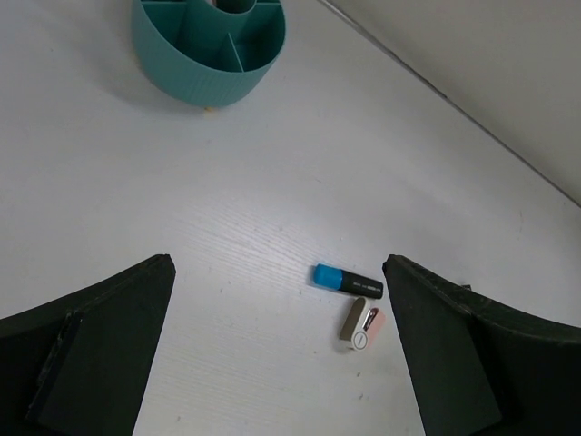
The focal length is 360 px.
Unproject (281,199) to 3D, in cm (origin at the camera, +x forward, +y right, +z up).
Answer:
(44.1, -1.4, 2.9)

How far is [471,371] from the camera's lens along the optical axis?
0.262 feet

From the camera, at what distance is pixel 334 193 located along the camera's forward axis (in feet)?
1.58

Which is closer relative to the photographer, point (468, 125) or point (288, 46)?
point (288, 46)

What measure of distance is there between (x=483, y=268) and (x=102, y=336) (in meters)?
0.63

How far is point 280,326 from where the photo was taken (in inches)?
16.10

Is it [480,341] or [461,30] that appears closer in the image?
[480,341]

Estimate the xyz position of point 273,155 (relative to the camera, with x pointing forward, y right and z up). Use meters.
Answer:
(0.446, -0.024, 0.084)

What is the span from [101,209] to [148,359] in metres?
0.27

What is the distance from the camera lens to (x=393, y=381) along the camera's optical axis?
468mm

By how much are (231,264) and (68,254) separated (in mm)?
156

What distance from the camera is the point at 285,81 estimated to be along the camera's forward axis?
1.562 ft

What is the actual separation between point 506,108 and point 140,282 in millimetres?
723

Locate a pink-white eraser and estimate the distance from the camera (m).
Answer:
(363, 325), 0.434 m

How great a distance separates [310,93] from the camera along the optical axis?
19.40 inches

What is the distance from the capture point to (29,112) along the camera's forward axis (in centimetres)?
33.1

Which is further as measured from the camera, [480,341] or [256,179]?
[256,179]

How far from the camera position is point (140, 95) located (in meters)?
0.38
